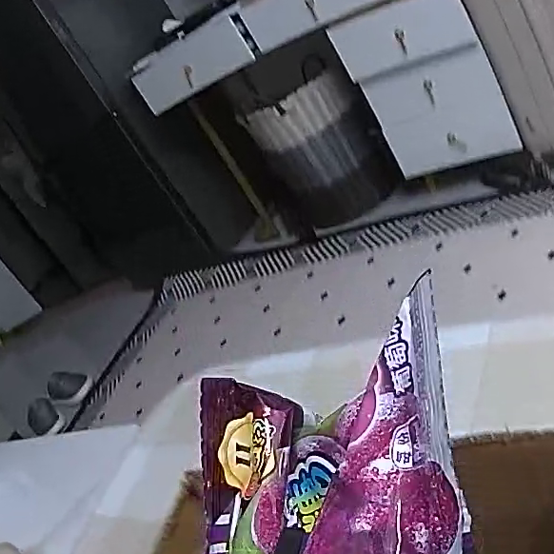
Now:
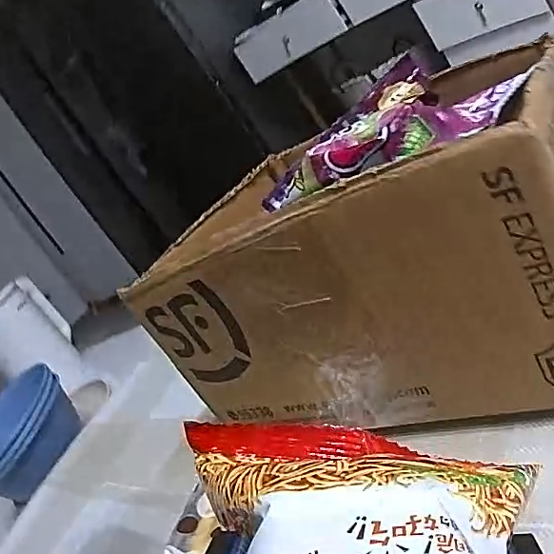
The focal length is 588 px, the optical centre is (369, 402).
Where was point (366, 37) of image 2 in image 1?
[275, 66]
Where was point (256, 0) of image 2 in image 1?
[157, 18]
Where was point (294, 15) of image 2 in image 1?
[197, 42]
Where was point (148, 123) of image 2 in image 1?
[45, 154]
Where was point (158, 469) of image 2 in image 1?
out of view
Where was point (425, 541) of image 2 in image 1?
out of view
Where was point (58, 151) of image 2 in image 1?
out of view
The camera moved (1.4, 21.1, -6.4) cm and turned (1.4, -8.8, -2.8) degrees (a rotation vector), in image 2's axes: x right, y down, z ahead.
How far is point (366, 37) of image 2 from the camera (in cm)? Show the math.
Same point in image 1: (275, 66)
Lens distortion: too large to triangulate
Depth: about 169.7 cm
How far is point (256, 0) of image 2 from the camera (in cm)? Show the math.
Same point in image 1: (157, 18)
Lens distortion: too large to triangulate
Depth: about 199.3 cm
